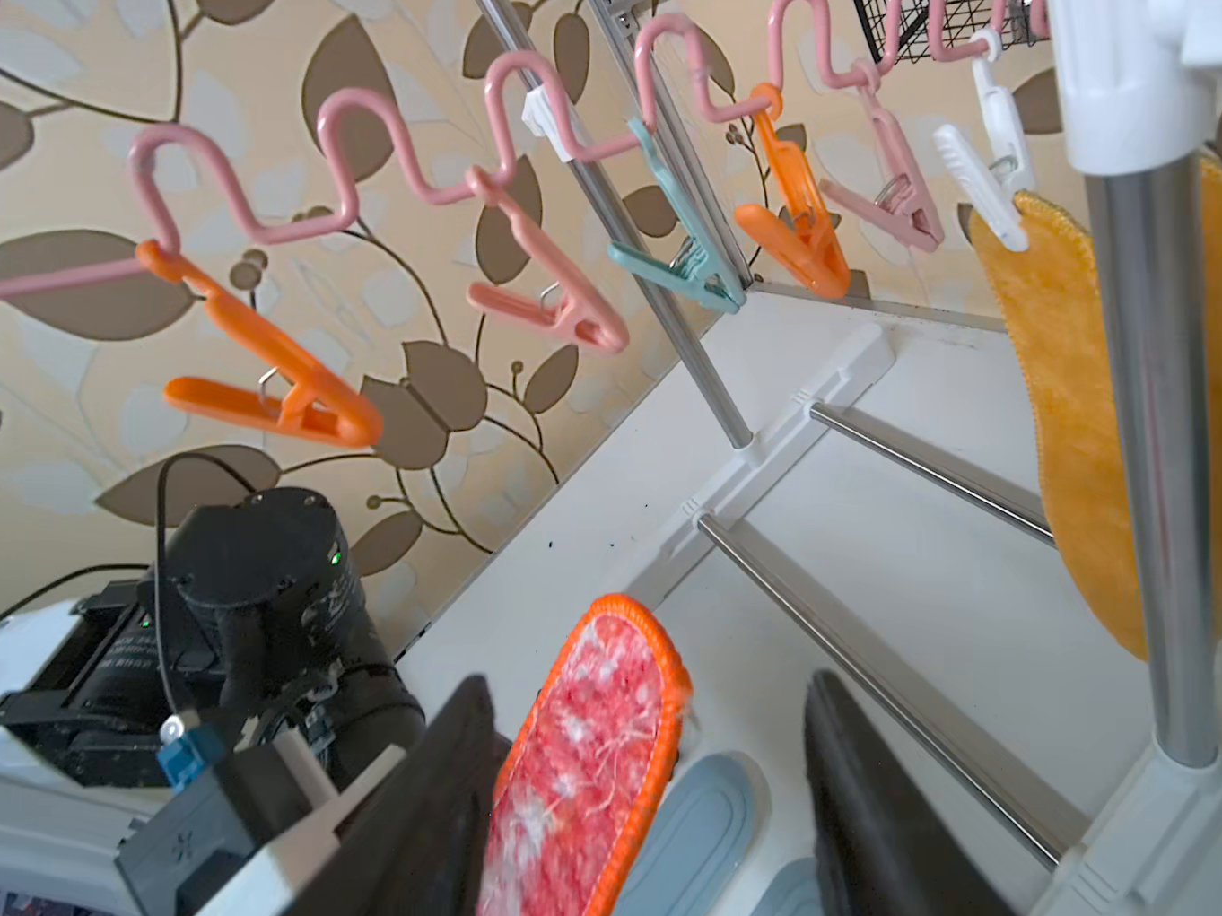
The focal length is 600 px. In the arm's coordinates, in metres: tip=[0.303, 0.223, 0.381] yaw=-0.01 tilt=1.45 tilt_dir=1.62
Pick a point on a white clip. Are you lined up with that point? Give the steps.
White clip: pixel (990, 198)
Where the gripper would land if lowered vertically: below the image
Error right in the image ≈ 0.122 m
Error up in the image ≈ 0.173 m
Image right, in the arm's axes = (cos(yaw), sin(yaw)) = (cos(-0.01), sin(-0.01)) = (1.000, -0.010)
Image up, in the arm's axes = (-sin(yaw), cos(yaw)) = (0.010, 1.000)
Move = error right × image right + error up × image up = 0.122 × (1.000, -0.010) + 0.173 × (0.010, 1.000) = (0.124, 0.172) m
Target = tip + move = (0.303, 0.223) + (0.124, 0.172) = (0.427, 0.395) m
Length of the move = √(0.124² + 0.172²) = 0.212 m
Lined up (within 0.02 m)? 0.212 ≥ 0.02, so no
